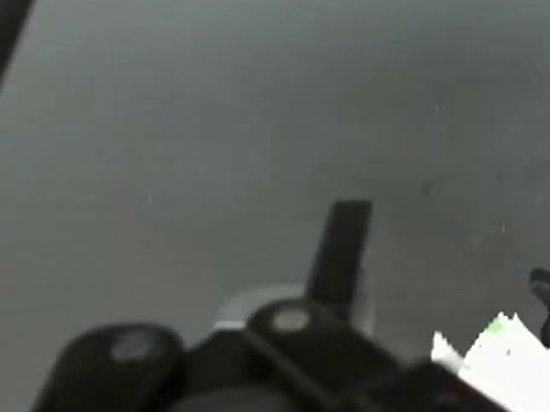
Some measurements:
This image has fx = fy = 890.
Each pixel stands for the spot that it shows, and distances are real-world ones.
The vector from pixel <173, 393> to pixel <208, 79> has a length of 41.6 cm.
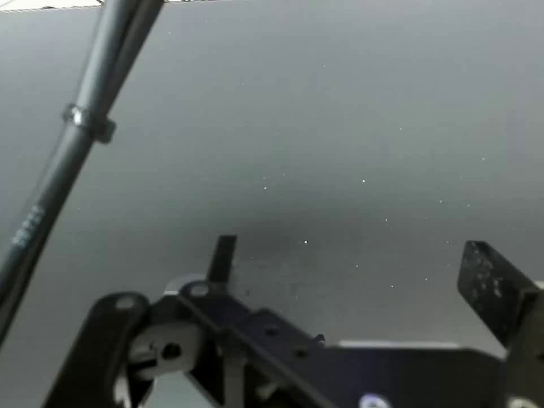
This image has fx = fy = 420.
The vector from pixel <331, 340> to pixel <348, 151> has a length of 26.8 cm.
